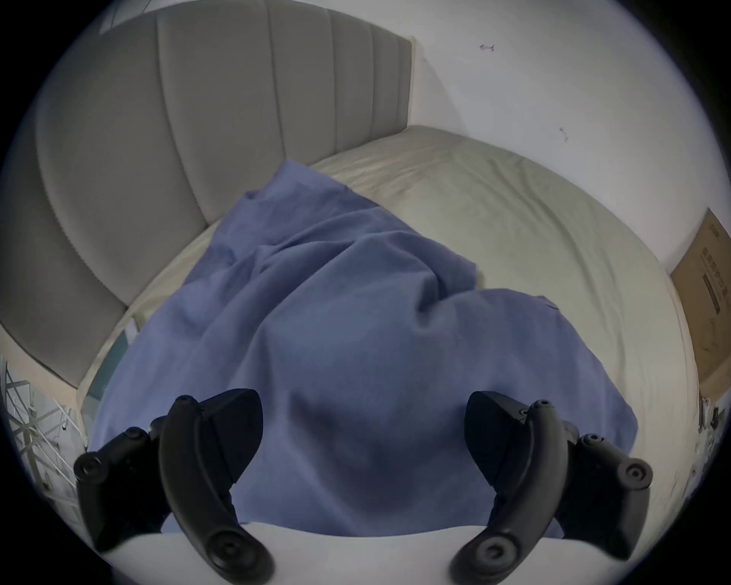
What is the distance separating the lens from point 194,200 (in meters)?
0.201

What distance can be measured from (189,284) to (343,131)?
422 millimetres

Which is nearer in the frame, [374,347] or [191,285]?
[374,347]

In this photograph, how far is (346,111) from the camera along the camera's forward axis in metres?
0.349

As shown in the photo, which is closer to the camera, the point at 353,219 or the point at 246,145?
the point at 353,219

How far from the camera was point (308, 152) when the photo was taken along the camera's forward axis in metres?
0.334

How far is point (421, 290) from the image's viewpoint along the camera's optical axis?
121 millimetres

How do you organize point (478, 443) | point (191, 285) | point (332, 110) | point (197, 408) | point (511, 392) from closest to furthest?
point (197, 408)
point (478, 443)
point (511, 392)
point (191, 285)
point (332, 110)

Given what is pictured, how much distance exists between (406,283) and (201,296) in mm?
159

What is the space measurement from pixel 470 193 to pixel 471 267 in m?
0.191

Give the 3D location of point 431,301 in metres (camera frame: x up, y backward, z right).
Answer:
(-0.005, -0.125, 0.039)

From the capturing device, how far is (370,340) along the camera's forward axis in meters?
0.108

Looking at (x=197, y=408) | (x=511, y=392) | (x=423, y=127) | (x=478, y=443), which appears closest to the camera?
(x=197, y=408)

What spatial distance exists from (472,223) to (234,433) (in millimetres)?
281

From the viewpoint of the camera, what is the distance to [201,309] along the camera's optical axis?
0.457 ft

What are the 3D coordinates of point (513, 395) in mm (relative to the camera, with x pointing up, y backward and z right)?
(-61, -102, 89)

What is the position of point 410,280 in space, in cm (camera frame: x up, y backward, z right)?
(0.8, -12.6, 2.7)

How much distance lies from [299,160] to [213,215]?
0.594 feet

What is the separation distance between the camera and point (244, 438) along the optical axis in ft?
0.215

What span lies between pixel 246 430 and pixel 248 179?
0.319 meters

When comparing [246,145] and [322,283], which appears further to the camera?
[246,145]

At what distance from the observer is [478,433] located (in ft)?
0.256

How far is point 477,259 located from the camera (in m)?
0.193
